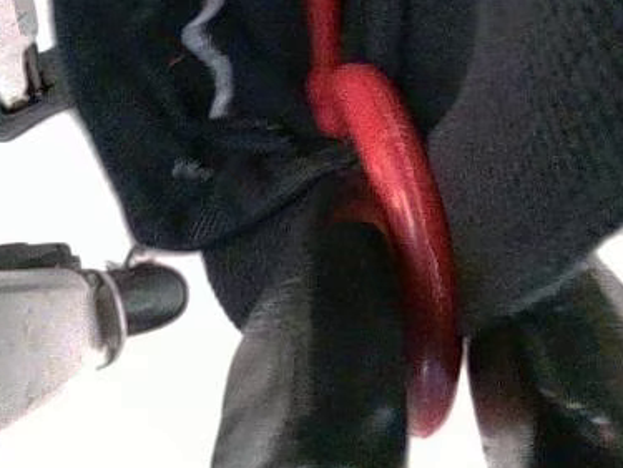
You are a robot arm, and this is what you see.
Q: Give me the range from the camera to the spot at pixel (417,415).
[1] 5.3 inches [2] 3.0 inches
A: 2
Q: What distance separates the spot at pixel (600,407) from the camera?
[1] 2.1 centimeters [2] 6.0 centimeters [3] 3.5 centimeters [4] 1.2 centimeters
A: 2
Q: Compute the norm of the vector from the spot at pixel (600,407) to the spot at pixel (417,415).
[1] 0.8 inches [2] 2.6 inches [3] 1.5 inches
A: 1
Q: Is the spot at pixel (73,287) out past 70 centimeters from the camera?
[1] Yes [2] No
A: 2
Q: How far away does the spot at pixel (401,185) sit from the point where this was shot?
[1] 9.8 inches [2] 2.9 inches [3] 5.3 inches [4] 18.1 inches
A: 2
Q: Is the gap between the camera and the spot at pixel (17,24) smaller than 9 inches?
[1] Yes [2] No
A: 2
